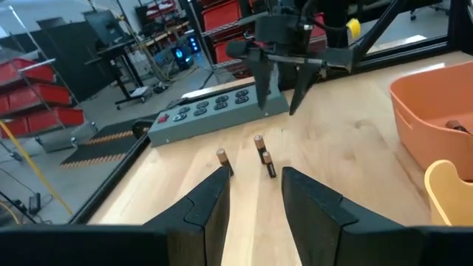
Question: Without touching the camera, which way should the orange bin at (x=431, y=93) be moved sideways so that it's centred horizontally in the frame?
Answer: Left

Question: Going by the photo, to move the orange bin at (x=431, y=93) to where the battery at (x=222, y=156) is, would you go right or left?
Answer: Left

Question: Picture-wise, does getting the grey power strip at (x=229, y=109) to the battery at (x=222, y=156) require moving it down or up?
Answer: Down

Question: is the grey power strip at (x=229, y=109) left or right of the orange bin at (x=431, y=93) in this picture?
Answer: Left

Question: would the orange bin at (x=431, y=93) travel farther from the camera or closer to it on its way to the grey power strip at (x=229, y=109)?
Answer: Farther

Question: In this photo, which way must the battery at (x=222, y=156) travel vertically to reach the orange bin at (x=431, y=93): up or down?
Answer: Up

